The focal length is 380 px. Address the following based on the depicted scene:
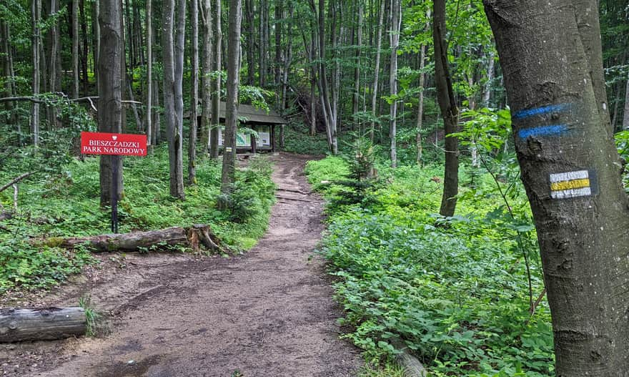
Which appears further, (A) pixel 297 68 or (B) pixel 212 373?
(A) pixel 297 68

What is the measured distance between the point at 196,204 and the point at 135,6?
22.7 m

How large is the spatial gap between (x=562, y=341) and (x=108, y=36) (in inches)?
388

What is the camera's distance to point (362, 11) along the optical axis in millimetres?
28875

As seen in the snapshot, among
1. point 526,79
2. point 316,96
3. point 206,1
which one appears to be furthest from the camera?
point 316,96

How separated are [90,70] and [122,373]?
44.6 metres

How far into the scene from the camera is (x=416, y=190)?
1491 centimetres

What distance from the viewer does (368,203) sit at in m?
11.7

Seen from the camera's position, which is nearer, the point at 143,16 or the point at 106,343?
the point at 106,343

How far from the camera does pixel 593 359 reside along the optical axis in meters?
1.64

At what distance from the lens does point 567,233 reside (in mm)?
1626

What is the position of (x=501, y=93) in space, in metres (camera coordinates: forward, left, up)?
(28.12, -13.69, 6.96)

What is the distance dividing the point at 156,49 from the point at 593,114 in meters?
31.7

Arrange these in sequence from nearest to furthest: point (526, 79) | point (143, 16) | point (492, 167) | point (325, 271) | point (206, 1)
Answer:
point (526, 79) < point (492, 167) < point (325, 271) < point (206, 1) < point (143, 16)

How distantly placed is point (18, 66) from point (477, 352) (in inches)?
1197

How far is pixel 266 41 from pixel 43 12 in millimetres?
18456

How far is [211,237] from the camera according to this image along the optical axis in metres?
8.64

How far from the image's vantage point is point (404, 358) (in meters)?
3.27

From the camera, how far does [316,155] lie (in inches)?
1287

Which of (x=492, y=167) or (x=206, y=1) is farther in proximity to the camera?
(x=206, y=1)

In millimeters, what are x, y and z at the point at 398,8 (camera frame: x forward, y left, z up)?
(21000, -4594, 9853)

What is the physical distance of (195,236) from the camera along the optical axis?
827cm

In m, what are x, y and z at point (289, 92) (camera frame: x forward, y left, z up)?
(40.97, 2.63, 10.22)
